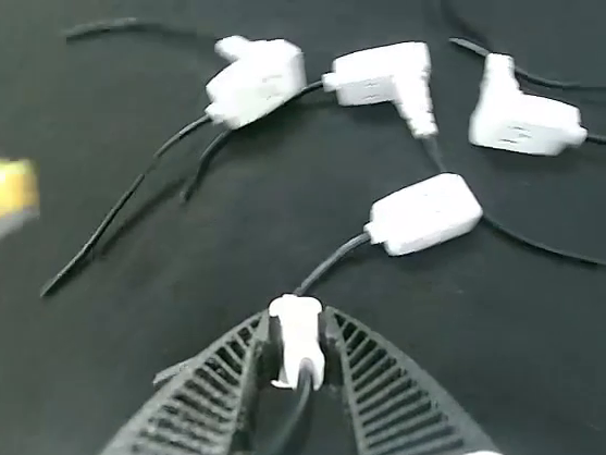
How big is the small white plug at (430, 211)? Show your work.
Actual span: about 5.8 cm
Opposite edges: (370, 235), (473, 196)
Apparent span = sqrt((473 - 370)^2 + (235 - 196)^2) = 110 px
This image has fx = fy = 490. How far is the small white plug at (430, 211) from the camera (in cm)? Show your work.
Distance = focal length * actual span / apparent span = 490 * 5.8 / 110 = 25.8 cm
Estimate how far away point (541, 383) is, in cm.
23.8
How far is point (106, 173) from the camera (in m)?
0.29
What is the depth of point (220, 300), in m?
0.26
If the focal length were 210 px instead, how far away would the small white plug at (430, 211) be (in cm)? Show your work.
Distance = focal length * actual span / apparent span = 210 * 5.8 / 110 = 11.1 cm
